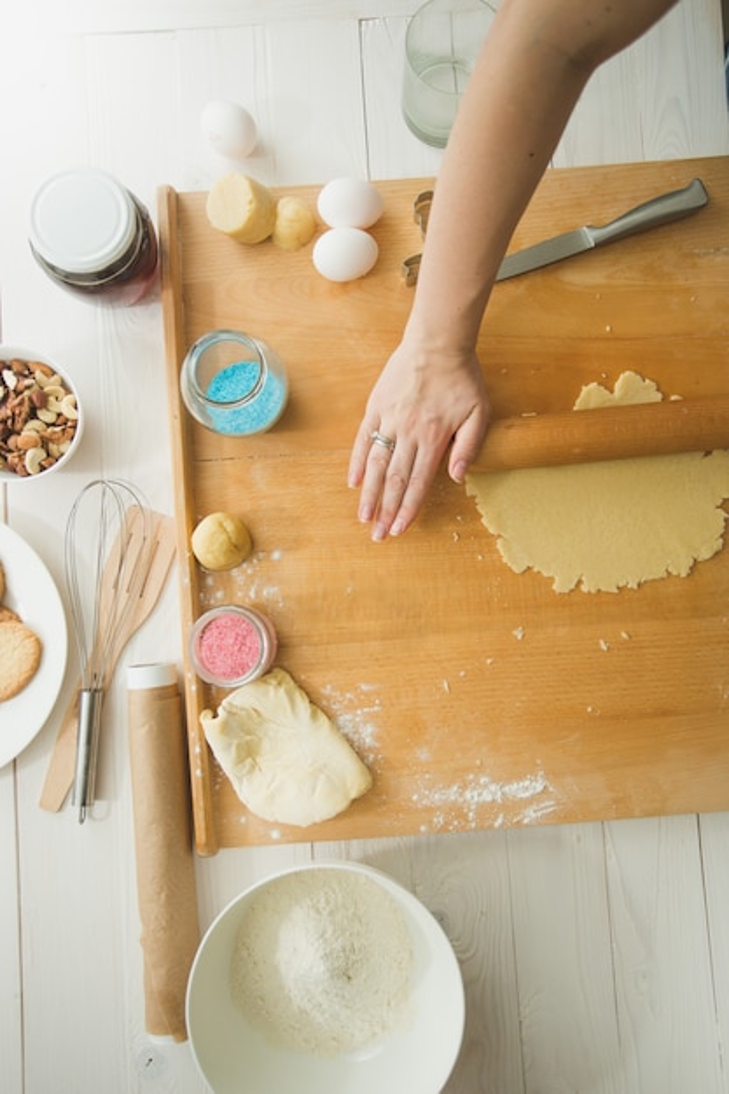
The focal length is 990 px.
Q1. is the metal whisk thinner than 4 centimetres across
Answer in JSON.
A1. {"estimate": false}

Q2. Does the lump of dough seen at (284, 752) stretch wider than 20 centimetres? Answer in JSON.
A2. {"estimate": false}

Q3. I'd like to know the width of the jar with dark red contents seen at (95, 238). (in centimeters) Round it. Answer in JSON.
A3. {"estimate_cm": 9}

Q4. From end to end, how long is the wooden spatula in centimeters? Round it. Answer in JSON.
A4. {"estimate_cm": 27}

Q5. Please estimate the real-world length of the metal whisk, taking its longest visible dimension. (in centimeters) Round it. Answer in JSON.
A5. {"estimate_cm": 30}

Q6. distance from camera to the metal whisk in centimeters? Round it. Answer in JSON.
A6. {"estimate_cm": 86}

